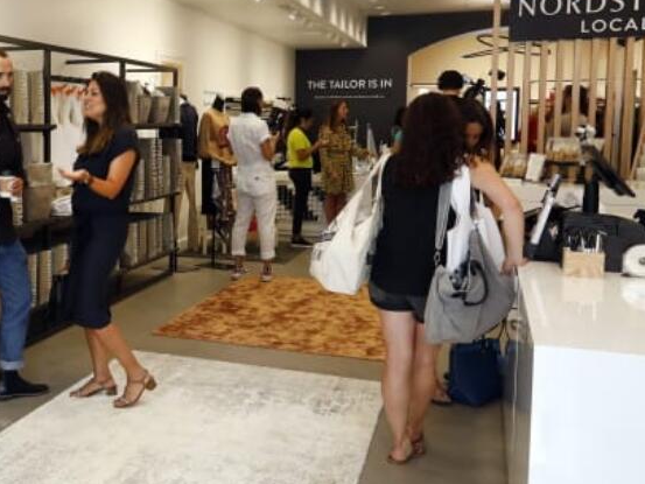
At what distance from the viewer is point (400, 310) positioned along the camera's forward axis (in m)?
3.20

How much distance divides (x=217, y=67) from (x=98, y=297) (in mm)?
6870

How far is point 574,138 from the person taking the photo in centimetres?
588

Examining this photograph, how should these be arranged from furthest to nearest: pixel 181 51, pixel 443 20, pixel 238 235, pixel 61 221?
pixel 443 20, pixel 181 51, pixel 238 235, pixel 61 221

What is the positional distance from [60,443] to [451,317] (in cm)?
168

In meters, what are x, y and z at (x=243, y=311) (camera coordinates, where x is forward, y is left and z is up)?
(5.87, 0.57, -0.50)

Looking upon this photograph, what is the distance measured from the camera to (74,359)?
15.0ft

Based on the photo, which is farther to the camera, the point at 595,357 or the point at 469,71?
the point at 469,71

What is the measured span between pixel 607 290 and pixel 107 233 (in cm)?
213

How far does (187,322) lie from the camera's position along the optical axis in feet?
18.1

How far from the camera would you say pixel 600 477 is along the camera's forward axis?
6.35ft

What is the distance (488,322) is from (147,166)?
398 centimetres

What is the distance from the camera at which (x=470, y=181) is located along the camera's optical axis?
306 cm

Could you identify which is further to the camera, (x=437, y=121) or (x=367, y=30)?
(x=367, y=30)

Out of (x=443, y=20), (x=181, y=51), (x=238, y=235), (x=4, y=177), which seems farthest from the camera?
(x=443, y=20)

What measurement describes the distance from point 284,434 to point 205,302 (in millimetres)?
2669

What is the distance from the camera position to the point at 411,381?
11.1ft

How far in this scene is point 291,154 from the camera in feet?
31.0

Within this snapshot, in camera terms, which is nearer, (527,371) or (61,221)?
(527,371)

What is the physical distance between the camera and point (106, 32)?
22.6ft

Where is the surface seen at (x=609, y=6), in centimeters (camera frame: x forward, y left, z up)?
(597, -191, 159)

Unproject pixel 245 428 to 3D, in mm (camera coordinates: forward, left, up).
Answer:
(3625, 344, -823)

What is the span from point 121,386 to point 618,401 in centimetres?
283
